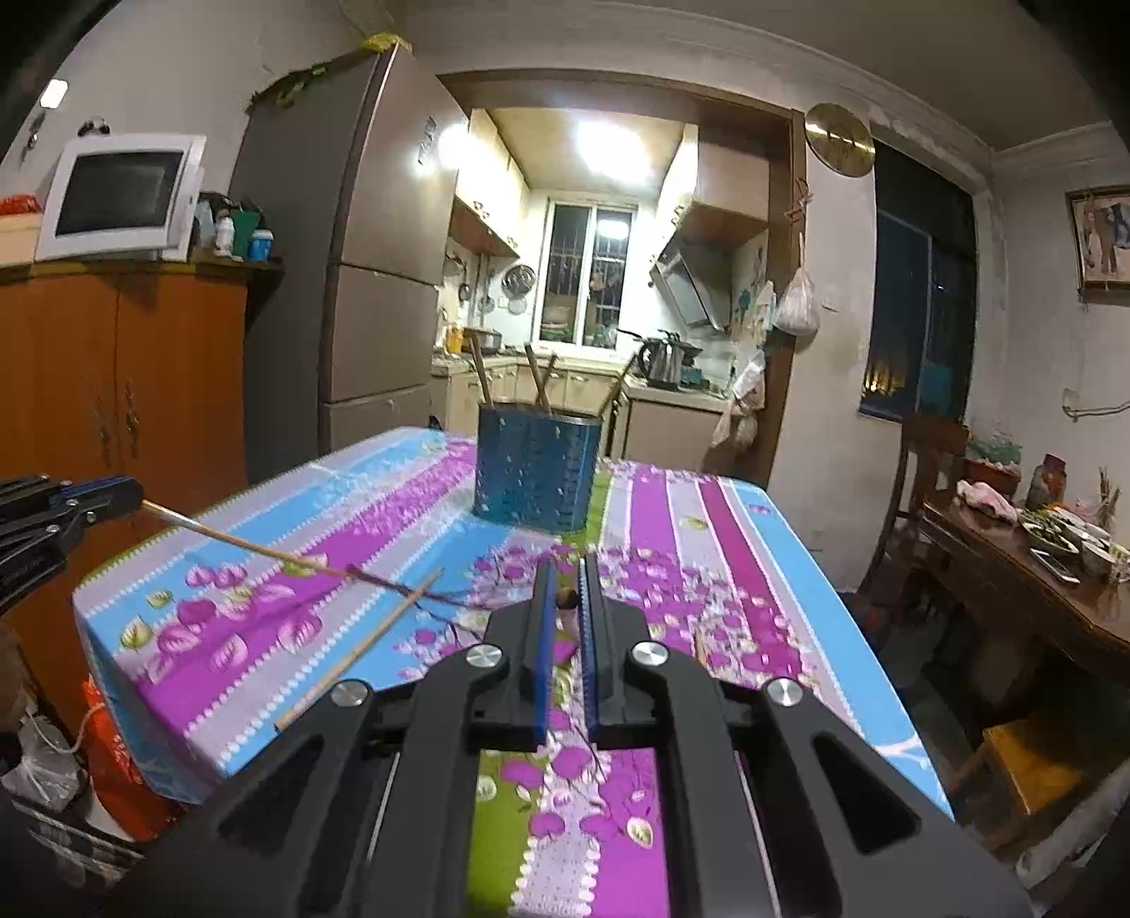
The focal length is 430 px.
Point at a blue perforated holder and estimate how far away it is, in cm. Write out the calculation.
Position in the image: (535, 463)
Opposite edges: (476, 457), (592, 477)
Apparent size = √((592 − 476)² + (477 − 457)²) = 118 px
Actual size ≈ 14.2 cm
Depth = focal length × actual size / apparent size = 430 × 14.2 / 118 = 51.7 cm
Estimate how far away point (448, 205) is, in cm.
129.3
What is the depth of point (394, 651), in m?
0.288
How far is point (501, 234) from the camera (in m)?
2.752
